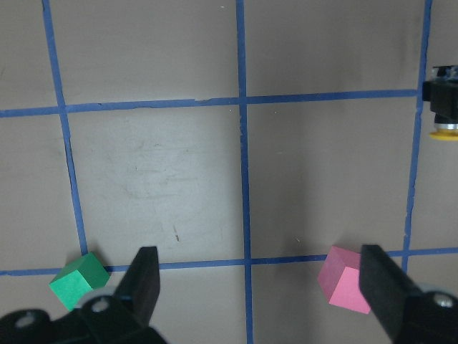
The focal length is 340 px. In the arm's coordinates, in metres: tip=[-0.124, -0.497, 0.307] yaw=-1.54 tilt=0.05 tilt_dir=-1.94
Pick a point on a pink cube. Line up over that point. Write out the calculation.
Pink cube: at (339, 274)
Spot straight below the gripper: (238, 149)
Gap right in the picture ≈ 0.134 m
Gap up in the picture ≈ -0.166 m
Picture right, in the arm's axes = (cos(yaw), sin(yaw)) = (cos(-1.54), sin(-1.54)) = (0.031, -1.000)
Picture up, in the arm's axes = (-sin(yaw), cos(yaw)) = (1.000, 0.031)
Move = gap right * picture right + gap up * picture up = 0.134 * (0.031, -1.000) + (-0.166) * (1.000, 0.031) = (-0.162, -0.139) m
Goal = tip + move = (-0.124, -0.497) + (-0.162, -0.139) = (-0.286, -0.636) m
Length of the move = sqrt((-0.162)^2 + (-0.139)^2) = 0.213 m
Lined up before moving (within 0.02 m)? 0.213 >= 0.02, so no
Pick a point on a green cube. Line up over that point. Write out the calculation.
Green cube: at (84, 275)
Spot straight below the gripper: (238, 149)
Gap right in the picture ≈ -0.213 m
Gap up in the picture ≈ -0.165 m
Picture right, in the arm's axes = (cos(yaw), sin(yaw)) = (cos(-1.54), sin(-1.54)) = (0.031, -1.000)
Picture up, in the arm's axes = (-sin(yaw), cos(yaw)) = (1.000, 0.031)
Move = gap right * picture right + gap up * picture up = -0.213 * (0.031, -1.000) + (-0.165) * (1.000, 0.031) = (-0.172, 0.208) m
Goal = tip + move = (-0.124, -0.497) + (-0.172, 0.208) = (-0.296, -0.289) m
Length of the move = sqrt((-0.172)^2 + 0.208^2) = 0.270 m
Lined up before moving (within 0.02 m)? 0.270 >= 0.02, so no
